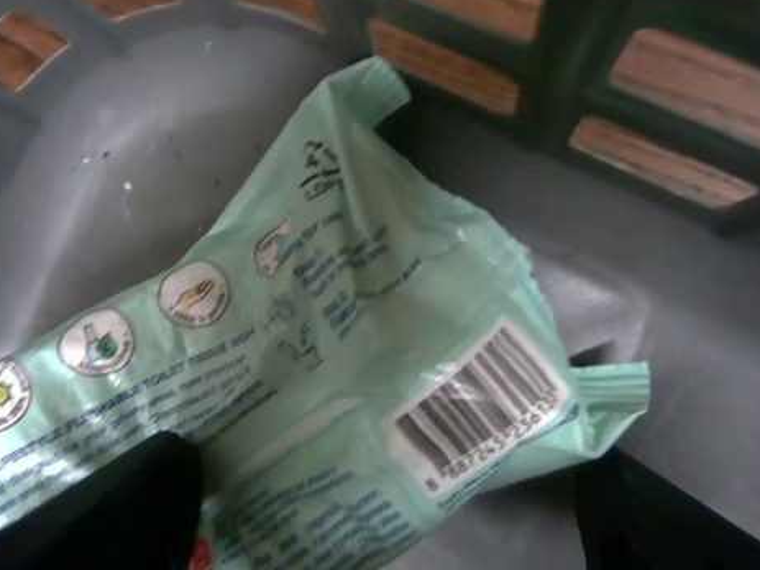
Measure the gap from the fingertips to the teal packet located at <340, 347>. about 25 millimeters
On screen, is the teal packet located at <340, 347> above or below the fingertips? above
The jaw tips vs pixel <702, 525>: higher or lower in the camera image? higher
